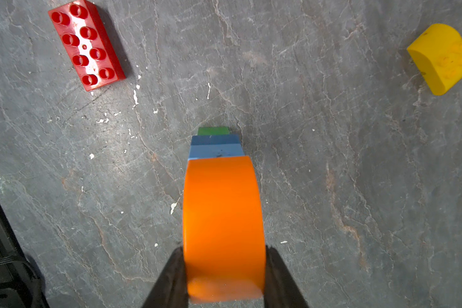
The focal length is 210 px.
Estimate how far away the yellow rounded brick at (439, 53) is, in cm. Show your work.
Physical span ≈ 5.7 cm
Edges: (424, 31), (457, 81)
Span in pixels = √((457 - 424)² + (81 - 31)²) = 60 px
Depth = focal length × physical span / span in pixels = 210 × 5.7 / 60 = 19.9 cm
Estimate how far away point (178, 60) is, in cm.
20.7
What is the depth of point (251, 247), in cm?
8.5
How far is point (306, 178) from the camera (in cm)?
25.5
